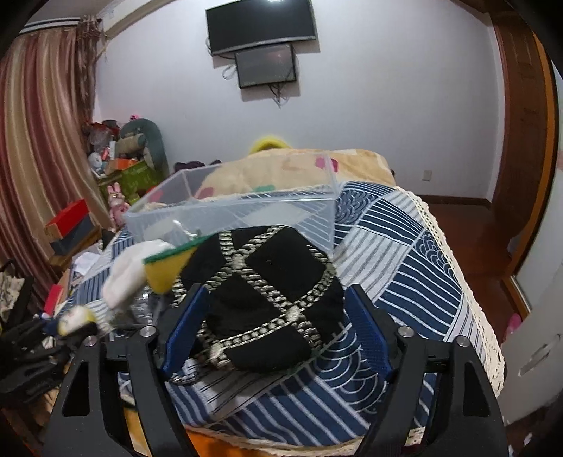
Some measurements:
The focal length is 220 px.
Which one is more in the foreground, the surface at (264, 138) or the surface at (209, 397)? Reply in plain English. The surface at (209, 397) is in front.
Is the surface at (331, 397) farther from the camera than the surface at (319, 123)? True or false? False.
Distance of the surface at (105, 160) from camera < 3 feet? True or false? False.
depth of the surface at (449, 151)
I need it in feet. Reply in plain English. About 4.2 feet.
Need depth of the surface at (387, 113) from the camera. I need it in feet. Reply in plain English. Approximately 4.1 feet.
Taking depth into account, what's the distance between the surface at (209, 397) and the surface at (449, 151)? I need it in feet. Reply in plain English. I get 6.7 feet.
